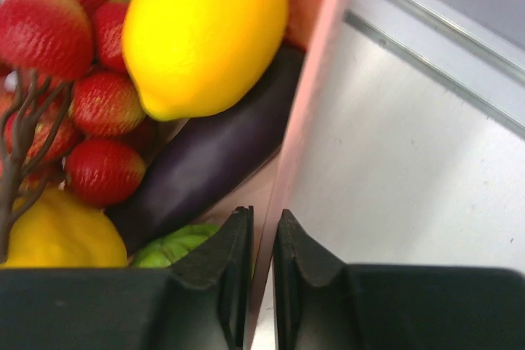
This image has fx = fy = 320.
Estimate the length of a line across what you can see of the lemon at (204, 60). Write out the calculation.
Physical size ≈ 6.1 cm
Edge pixels: (125, 60), (271, 60)
Size in the image = 271 − 125 = 146 px
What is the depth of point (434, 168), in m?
0.197
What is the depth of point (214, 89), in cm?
12.9
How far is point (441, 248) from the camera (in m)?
0.193
